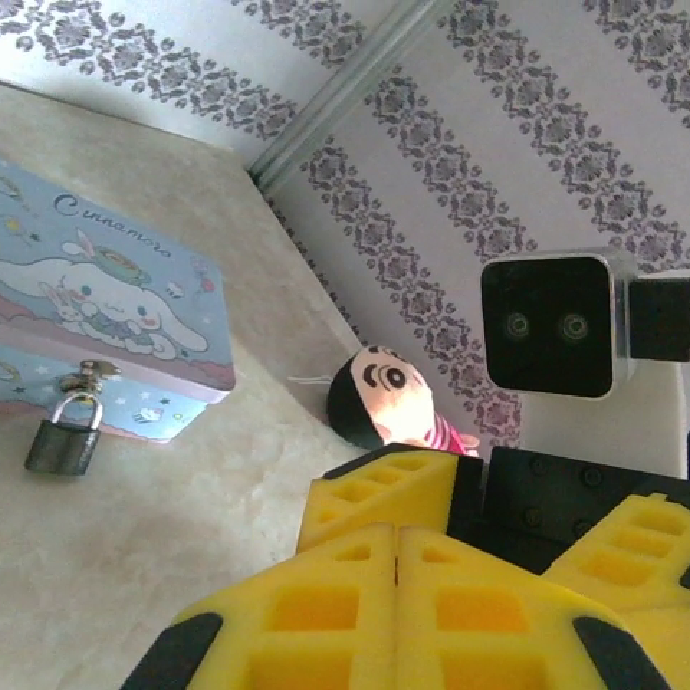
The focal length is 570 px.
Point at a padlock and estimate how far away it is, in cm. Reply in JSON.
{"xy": [63, 444], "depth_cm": 32.0}
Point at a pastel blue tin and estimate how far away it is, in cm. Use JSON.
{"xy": [53, 281], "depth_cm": 31.5}
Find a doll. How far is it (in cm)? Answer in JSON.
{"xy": [380, 398], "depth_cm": 52.1}
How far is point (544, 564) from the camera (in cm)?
16.2
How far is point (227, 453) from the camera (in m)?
0.443
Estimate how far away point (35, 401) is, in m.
0.328
